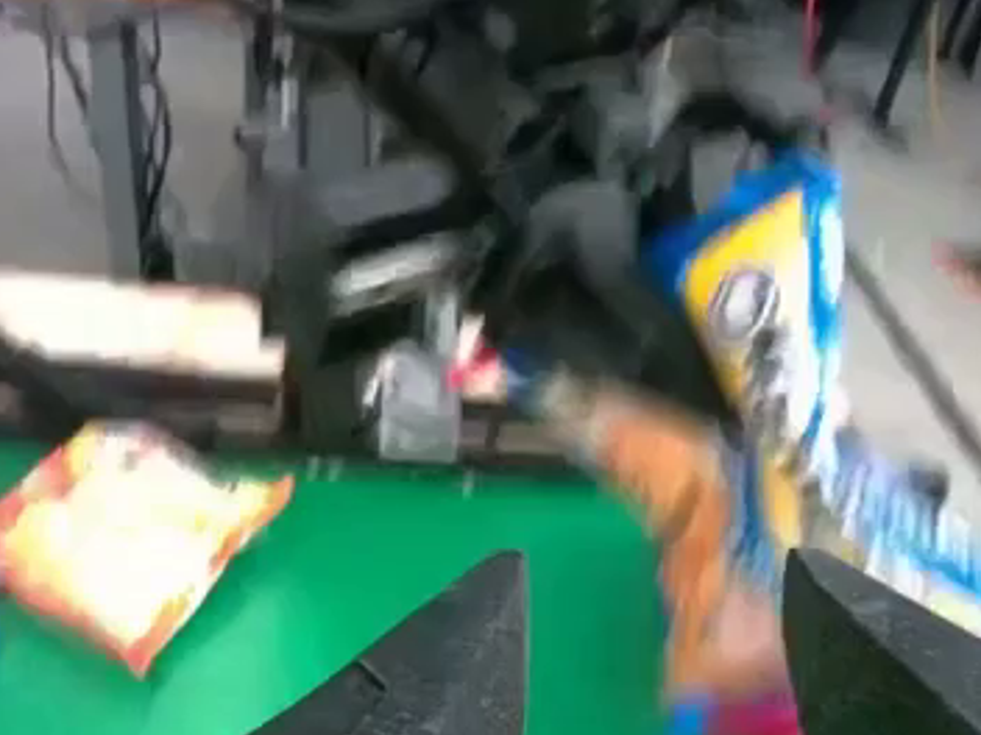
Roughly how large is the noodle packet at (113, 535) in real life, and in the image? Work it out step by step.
Physical size ≈ 10.9 cm
Opposite edges: (47, 616), (185, 449)
Apparent size = √((185 - 47)² + (616 - 449)²) = 217 px
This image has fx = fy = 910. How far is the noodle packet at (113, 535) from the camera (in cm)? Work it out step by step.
Depth = focal length · physical size / apparent size = 910 · 10.9 / 217 = 45.7 cm
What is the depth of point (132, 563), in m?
0.433
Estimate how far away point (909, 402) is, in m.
2.426
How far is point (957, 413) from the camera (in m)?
2.423
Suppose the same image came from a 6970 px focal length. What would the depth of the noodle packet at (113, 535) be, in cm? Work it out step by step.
Depth = focal length · physical size / apparent size = 6970 · 10.9 / 217 = 350.1 cm
